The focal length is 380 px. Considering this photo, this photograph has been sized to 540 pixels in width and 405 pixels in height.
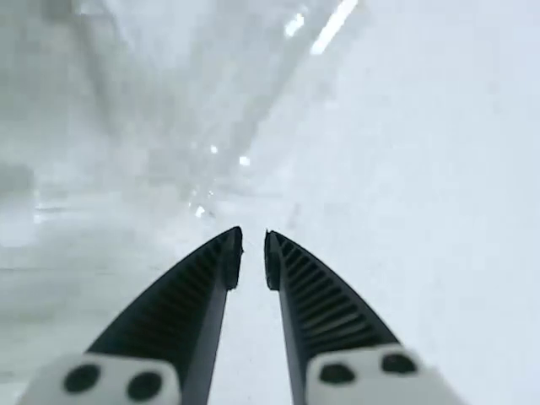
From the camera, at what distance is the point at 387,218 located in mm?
235

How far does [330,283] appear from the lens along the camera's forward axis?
0.356ft

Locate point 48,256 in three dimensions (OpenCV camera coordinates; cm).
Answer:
(-10.2, 2.4, 17.0)

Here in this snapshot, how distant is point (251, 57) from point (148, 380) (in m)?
0.159

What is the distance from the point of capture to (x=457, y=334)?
26.8cm

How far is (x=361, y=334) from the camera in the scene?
0.296 feet

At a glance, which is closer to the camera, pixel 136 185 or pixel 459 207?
pixel 136 185

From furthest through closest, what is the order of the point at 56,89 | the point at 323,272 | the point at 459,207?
the point at 459,207, the point at 56,89, the point at 323,272

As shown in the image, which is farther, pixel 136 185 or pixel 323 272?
pixel 136 185

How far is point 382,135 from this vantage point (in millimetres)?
225

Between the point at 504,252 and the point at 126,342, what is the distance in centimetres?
27.3

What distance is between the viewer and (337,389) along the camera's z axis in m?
0.072

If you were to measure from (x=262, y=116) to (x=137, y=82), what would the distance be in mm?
62

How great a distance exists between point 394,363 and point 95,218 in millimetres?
147

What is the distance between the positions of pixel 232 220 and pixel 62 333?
0.094 meters

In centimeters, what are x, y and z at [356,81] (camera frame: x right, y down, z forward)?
(4.4, -6.8, 21.4)

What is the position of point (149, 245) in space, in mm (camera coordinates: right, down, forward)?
(-62, 21, 185)

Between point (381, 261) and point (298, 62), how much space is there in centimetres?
12.9

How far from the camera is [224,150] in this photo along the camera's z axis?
19.3 cm

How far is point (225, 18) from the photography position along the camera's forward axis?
184 millimetres

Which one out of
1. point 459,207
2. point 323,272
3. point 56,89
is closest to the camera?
point 323,272

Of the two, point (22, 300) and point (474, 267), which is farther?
point (474, 267)

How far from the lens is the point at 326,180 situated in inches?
8.52
